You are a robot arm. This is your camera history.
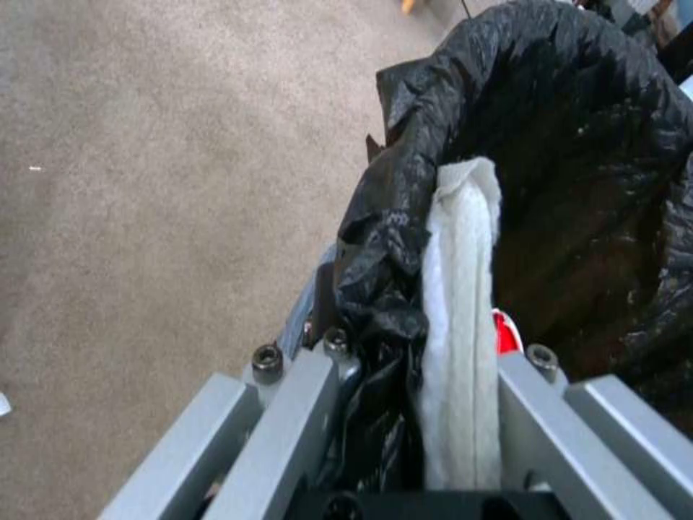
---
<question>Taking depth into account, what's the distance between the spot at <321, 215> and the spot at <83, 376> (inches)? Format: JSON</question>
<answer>{"answer_in": 15.4}</answer>
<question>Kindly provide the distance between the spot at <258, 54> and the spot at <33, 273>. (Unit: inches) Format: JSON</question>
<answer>{"answer_in": 19.4}</answer>
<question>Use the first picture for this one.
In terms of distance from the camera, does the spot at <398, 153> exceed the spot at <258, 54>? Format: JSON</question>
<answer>{"answer": false}</answer>
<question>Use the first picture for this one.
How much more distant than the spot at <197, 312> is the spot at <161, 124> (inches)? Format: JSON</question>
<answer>{"answer_in": 2.9}</answer>
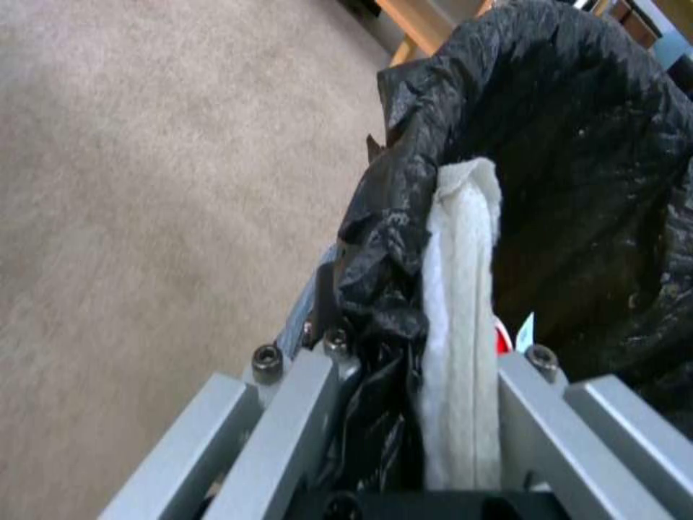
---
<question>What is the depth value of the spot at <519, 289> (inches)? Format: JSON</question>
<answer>{"answer_in": 8.6}</answer>
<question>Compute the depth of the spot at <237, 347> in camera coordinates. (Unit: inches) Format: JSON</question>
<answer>{"answer_in": 20.8}</answer>
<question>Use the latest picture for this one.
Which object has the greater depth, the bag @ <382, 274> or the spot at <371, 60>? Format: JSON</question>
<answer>{"answer": "spot at <371, 60>"}</answer>
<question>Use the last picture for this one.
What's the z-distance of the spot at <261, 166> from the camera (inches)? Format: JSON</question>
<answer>{"answer_in": 27.9}</answer>
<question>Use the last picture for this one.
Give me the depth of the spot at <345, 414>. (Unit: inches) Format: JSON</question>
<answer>{"answer_in": 3.7}</answer>
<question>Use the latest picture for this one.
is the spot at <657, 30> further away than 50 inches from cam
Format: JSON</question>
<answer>{"answer": true}</answer>
